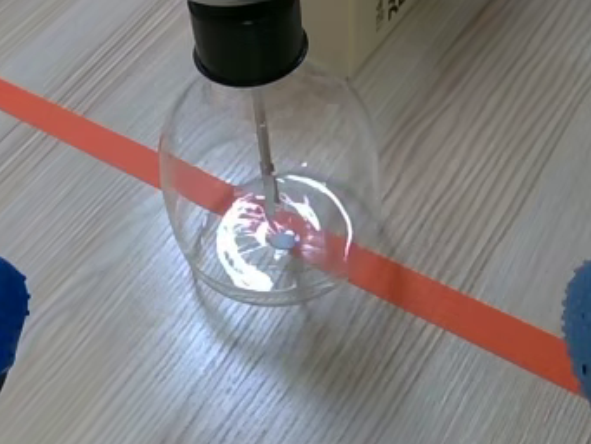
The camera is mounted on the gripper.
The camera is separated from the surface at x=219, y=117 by 0.245m.
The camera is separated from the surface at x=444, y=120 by 0.365m.
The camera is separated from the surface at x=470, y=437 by 0.269m.
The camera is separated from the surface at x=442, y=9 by 0.415m.
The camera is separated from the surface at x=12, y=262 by 0.337m.
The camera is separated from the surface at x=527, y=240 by 0.319m.
